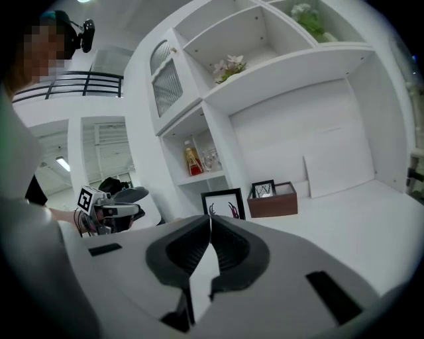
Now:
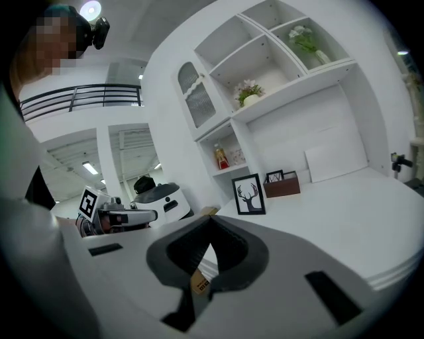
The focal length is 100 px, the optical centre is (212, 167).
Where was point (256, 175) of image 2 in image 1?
[237, 190]
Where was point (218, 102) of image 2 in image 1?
[189, 82]
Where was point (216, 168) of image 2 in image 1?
[185, 174]
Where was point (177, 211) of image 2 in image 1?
[145, 221]
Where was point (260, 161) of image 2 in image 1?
[244, 167]
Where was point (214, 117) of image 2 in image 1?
[180, 100]
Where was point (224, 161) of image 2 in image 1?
[195, 165]
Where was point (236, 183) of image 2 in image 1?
[208, 199]
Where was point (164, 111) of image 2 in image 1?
[140, 103]
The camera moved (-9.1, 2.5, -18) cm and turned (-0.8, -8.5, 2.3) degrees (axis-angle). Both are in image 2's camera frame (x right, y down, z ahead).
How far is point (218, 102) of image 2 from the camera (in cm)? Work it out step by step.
In image 1: (189, 82)
Lens distortion: too large to triangulate
Depth ≈ 47.7 cm
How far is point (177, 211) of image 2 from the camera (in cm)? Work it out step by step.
In image 1: (145, 221)
Lens distortion: too large to triangulate
Depth ≈ 98.4 cm
